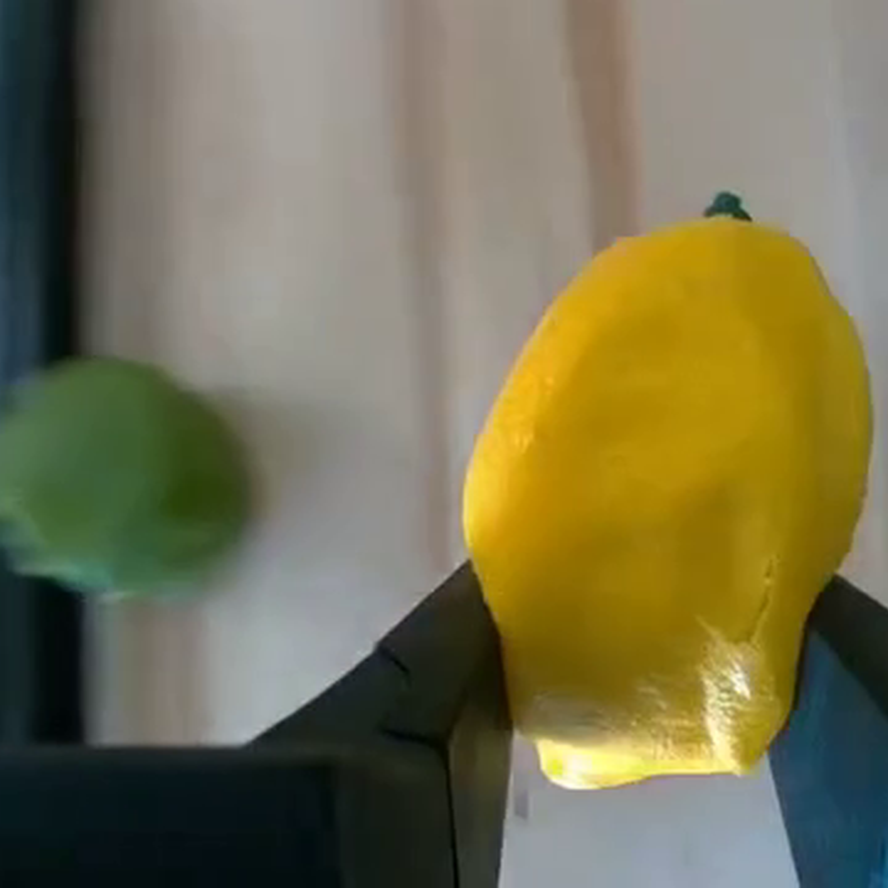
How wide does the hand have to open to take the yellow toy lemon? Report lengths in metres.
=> Side to side, the width of the yellow toy lemon is about 0.040 meters.
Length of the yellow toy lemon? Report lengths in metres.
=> The longest visible dimension of the yellow toy lemon is 0.067 meters.
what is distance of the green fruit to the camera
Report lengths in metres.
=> Measured from the camera, the green fruit is 0.152 meters away.
